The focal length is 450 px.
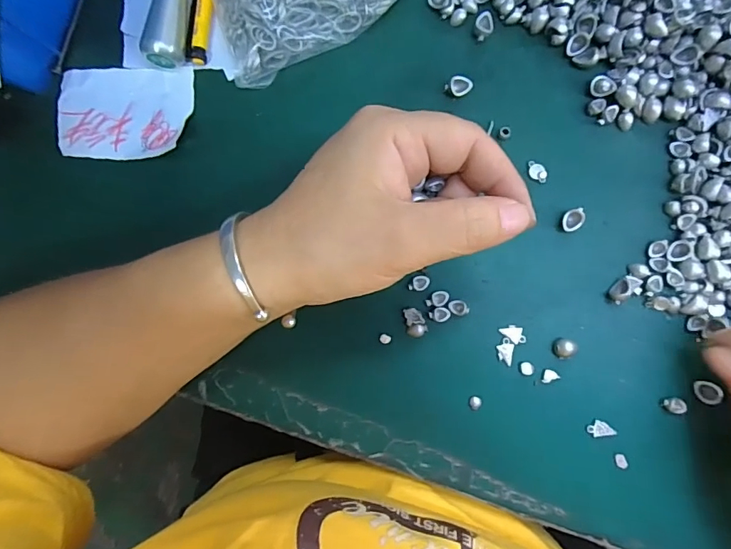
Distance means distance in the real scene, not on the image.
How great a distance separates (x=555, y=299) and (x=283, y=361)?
150 millimetres

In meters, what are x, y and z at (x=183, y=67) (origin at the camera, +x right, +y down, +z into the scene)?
(-0.101, -0.115, 0.252)

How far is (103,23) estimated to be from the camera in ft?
0.899

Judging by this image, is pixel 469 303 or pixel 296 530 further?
pixel 469 303

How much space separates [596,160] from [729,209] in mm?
68

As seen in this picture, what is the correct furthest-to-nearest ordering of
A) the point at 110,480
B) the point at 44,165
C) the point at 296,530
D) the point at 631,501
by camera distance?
the point at 110,480 > the point at 44,165 > the point at 631,501 > the point at 296,530

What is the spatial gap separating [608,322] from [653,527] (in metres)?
0.106

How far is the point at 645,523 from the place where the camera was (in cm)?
23.4

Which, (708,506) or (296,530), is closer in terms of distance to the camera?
(296,530)

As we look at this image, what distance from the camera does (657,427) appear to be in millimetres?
235

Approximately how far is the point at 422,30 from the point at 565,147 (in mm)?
101

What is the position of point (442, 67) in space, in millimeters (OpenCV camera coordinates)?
(42, -113, 248)

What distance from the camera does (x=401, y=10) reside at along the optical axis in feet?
0.820

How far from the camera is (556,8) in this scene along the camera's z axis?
0.240 meters

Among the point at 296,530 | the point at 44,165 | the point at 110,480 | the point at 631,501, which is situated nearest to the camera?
the point at 296,530

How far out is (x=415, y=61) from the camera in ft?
0.817

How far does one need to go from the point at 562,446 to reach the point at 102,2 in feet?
1.189

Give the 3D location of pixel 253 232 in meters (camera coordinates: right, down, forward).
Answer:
(-0.043, -0.016, 0.177)

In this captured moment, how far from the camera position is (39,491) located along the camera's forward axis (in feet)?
0.598

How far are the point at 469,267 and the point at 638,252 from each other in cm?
8.9

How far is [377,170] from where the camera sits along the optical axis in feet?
0.534

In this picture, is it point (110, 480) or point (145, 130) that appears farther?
point (110, 480)

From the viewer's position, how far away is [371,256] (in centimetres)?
15.8
